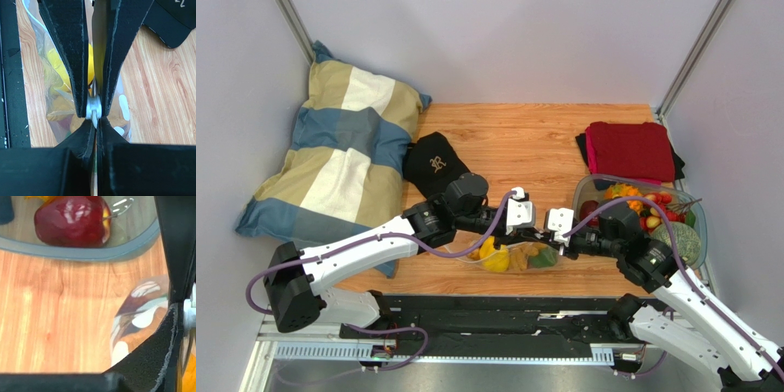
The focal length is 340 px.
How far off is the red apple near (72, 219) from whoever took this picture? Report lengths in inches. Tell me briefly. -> Somewhere near 15.8 inches.
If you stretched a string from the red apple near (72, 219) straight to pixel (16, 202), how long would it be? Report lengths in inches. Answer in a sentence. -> I'd say 6.3 inches.
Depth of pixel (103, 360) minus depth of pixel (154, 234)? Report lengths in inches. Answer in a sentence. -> The gap is 2.1 inches.
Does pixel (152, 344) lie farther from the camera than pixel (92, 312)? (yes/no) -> No.
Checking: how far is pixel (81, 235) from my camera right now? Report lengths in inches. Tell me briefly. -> Looks like 16.0 inches.
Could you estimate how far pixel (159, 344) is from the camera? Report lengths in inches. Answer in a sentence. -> Its depth is about 3.9 inches.
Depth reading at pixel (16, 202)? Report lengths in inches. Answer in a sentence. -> It's roughly 20.8 inches from the lens.
